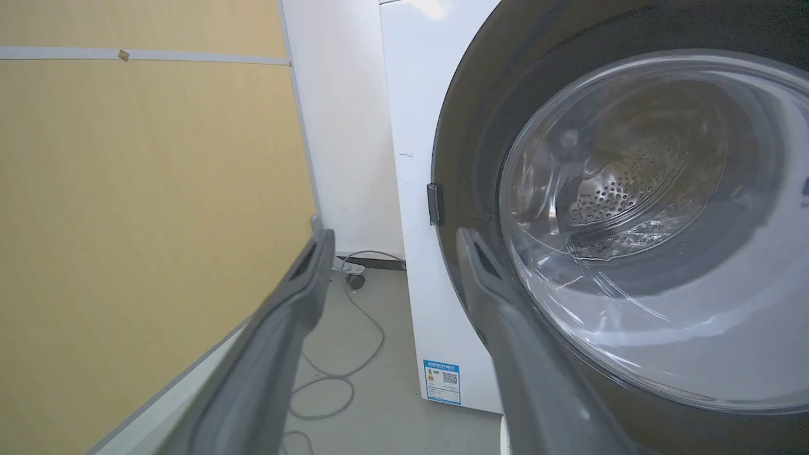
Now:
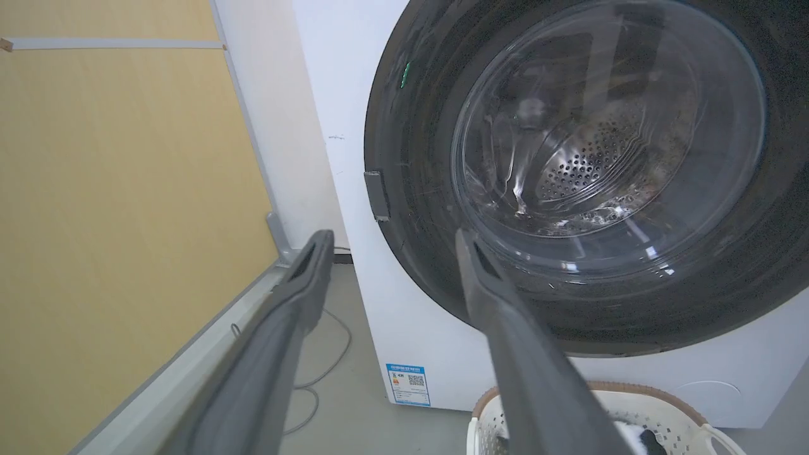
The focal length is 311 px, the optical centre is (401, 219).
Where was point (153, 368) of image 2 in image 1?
[207, 346]
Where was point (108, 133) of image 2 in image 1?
[193, 135]
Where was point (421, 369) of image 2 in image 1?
[456, 367]
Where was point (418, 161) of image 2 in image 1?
[474, 179]
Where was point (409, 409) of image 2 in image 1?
[440, 406]
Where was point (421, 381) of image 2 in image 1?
[455, 379]
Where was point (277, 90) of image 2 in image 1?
[333, 104]
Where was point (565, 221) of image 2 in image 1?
[597, 242]
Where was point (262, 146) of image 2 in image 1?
[314, 154]
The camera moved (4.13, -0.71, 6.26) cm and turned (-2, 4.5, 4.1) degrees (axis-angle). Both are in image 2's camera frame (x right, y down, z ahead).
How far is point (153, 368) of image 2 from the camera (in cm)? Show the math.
Same point in image 1: (207, 346)
Lens distortion: too large to triangulate
Estimated depth: about 72.2 cm
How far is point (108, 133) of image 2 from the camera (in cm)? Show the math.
Same point in image 1: (193, 135)
Lens distortion: too large to triangulate
Estimated depth: about 61.7 cm
